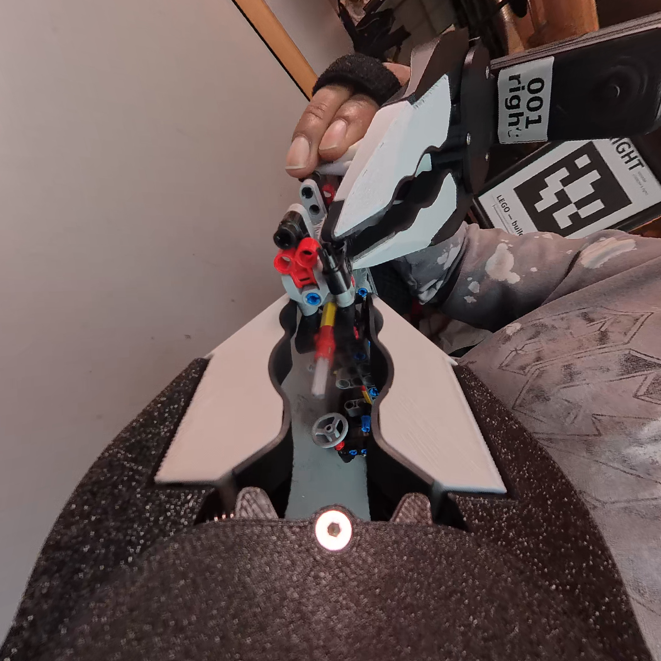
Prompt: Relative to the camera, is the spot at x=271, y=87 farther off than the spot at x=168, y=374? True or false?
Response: True

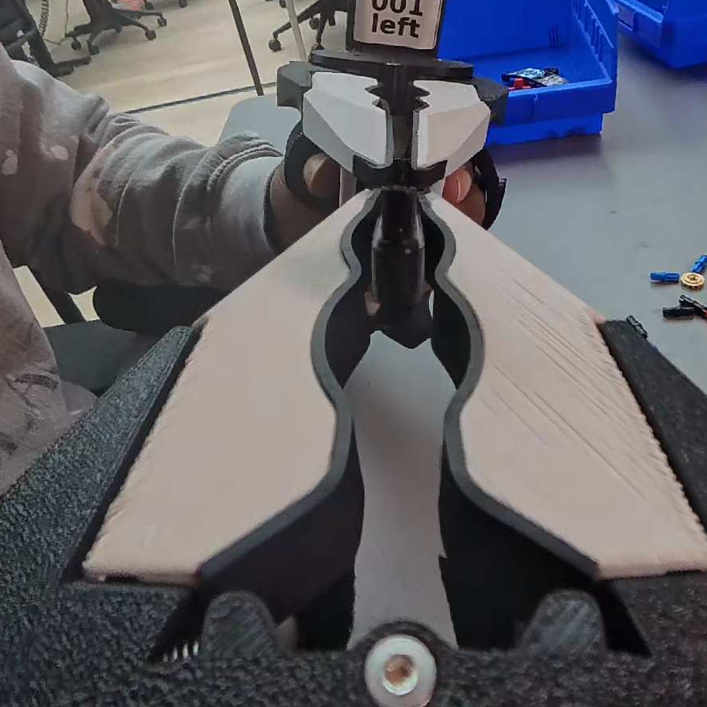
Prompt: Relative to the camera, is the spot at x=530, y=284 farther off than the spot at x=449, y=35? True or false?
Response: False

